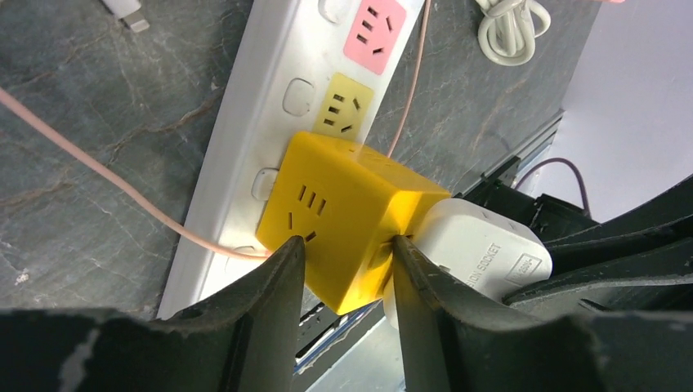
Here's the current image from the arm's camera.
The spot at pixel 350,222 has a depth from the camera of 5.5in.
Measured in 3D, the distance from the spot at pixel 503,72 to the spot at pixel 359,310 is 11.9in.
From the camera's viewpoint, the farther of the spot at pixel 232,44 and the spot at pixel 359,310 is the spot at pixel 359,310.
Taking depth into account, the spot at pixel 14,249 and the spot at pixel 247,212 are 3.3in apart.
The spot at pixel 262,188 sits 6.4in from the camera.
